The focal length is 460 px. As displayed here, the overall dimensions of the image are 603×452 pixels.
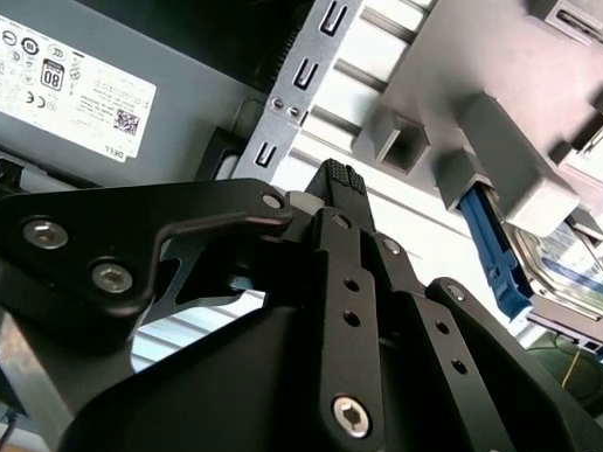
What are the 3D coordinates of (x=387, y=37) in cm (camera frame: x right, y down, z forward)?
(6.1, -13.4, 32.5)

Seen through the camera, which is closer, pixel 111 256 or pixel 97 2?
pixel 111 256

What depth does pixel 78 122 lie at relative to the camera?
0.206 meters

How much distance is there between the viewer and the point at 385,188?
0.394 metres

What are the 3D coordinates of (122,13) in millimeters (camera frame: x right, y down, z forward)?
(-74, -88, 190)

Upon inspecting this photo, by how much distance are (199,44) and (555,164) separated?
28.6 centimetres

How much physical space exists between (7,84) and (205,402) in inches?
7.67

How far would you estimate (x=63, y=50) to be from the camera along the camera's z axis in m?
0.189

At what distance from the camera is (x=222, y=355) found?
74 millimetres

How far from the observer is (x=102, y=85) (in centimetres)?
19.6

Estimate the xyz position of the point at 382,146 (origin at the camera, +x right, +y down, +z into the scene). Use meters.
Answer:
(0.057, -0.056, 0.325)

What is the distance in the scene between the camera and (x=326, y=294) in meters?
0.088

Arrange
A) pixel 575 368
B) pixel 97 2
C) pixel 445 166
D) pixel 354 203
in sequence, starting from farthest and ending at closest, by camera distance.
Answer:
1. pixel 575 368
2. pixel 445 166
3. pixel 97 2
4. pixel 354 203

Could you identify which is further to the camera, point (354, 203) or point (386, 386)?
point (354, 203)

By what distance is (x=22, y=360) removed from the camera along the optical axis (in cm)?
7.0

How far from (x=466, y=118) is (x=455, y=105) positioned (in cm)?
1.3

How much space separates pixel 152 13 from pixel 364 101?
18.4 cm

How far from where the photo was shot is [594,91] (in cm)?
32.9

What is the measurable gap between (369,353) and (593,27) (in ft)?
1.007

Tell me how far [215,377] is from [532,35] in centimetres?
33.5

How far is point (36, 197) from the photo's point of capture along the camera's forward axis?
0.262 feet

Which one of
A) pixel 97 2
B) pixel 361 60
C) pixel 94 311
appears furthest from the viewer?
pixel 361 60

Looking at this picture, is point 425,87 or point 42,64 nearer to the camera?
point 42,64
